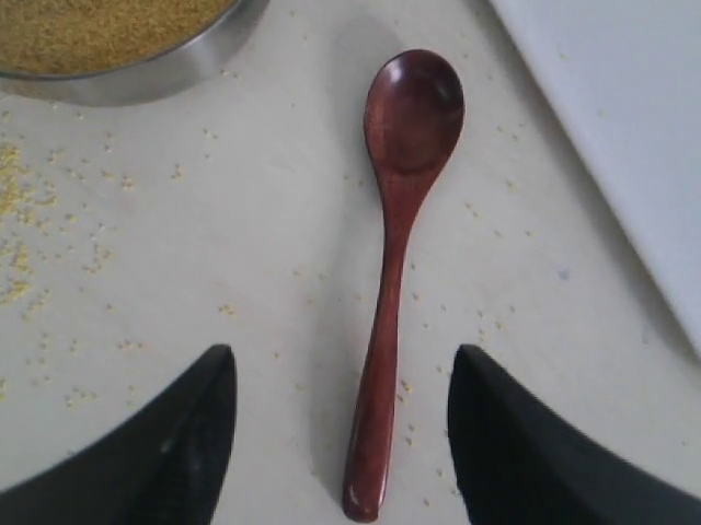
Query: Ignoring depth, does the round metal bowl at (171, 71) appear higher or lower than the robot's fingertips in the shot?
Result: higher
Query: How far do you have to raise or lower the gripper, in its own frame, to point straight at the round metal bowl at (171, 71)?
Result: up: 6.2 centimetres
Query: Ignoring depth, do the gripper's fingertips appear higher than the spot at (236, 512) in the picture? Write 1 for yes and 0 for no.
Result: 1
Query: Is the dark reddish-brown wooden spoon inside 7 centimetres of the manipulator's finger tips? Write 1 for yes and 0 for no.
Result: 0
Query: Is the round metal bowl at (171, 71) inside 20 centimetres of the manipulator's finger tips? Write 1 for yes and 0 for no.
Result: 1
